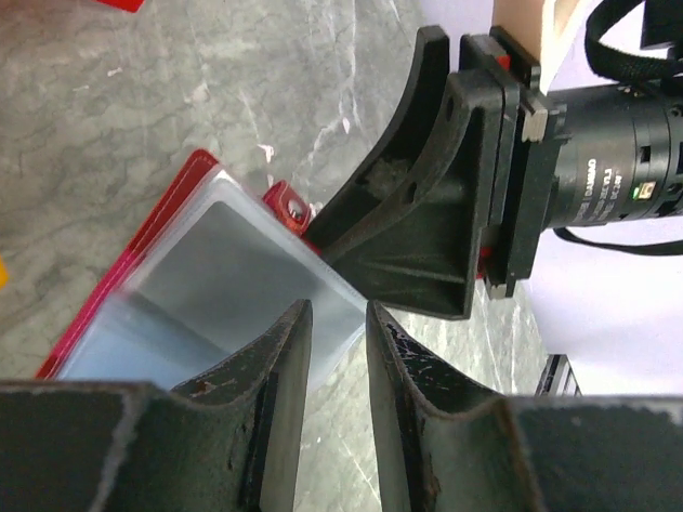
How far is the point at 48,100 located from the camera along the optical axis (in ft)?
0.505

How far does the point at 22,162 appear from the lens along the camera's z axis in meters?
0.144

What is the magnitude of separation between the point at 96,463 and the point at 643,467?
1.58 inches

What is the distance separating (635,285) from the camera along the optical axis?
449 millimetres

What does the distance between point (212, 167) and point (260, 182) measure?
0.117 ft

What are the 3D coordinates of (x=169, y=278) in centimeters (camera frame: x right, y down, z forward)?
(-6.2, 0.8, 15.3)

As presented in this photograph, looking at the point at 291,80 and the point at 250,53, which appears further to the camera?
the point at 291,80

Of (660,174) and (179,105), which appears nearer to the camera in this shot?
(660,174)

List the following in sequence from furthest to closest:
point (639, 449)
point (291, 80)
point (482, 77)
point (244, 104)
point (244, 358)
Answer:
point (291, 80), point (244, 104), point (482, 77), point (244, 358), point (639, 449)

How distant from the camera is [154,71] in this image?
0.615ft

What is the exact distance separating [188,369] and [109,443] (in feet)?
0.450

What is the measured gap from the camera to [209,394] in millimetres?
71

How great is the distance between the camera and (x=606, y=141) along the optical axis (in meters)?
0.150

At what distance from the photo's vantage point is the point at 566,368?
52.4cm

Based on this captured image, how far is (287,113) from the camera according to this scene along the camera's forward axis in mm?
245

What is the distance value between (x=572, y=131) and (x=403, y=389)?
12.2cm

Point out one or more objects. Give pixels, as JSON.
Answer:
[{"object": "clear pockets", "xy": [214, 267]}]

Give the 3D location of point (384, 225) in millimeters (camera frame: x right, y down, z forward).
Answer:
(17, -12, 163)
